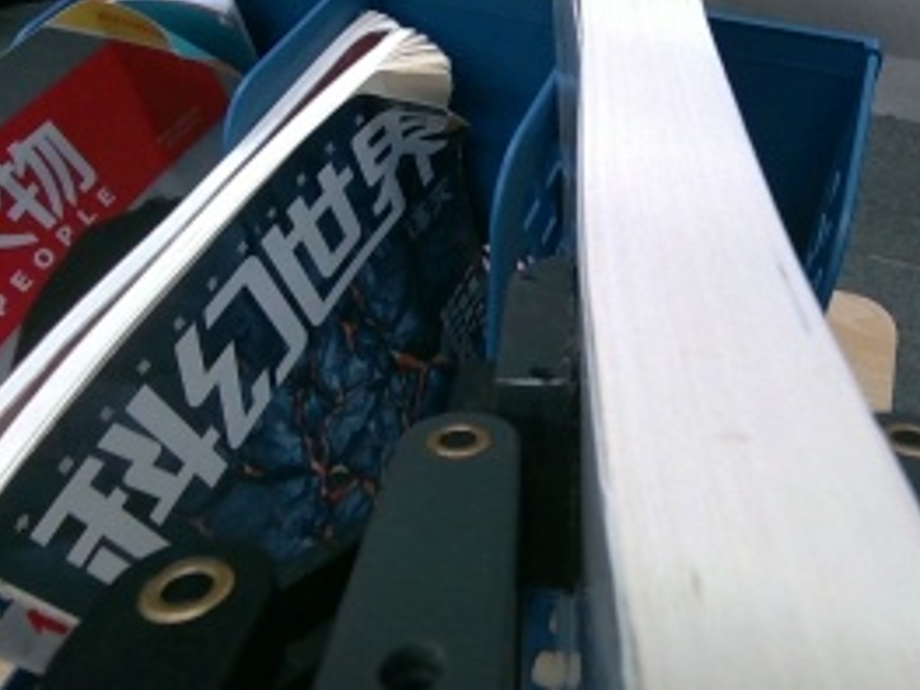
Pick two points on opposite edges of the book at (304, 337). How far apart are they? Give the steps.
Actual size ~ 18.4 cm
Edge pixels: (58, 614), (460, 162)
Size in the image = sqrt((460 - 58)**2 + (614 - 162)**2) = 605 px
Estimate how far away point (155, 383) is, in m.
0.18
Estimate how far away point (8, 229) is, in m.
0.24
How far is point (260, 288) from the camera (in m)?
0.21
